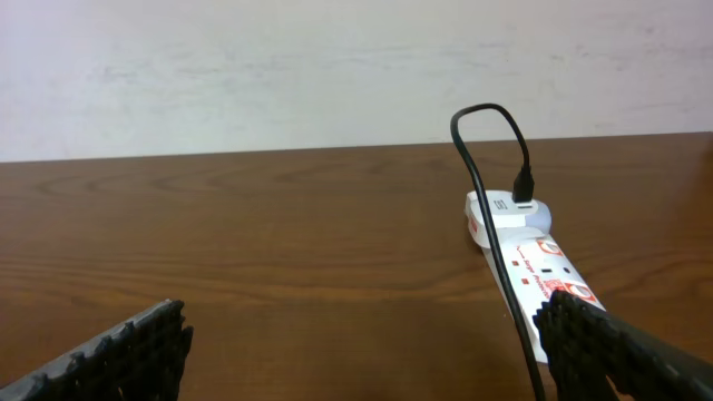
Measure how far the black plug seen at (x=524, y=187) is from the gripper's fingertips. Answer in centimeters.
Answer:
28.6
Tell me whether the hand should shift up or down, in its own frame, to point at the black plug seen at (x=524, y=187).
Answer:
down
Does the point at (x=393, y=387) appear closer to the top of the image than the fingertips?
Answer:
no
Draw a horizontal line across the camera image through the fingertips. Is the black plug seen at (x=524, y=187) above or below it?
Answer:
above
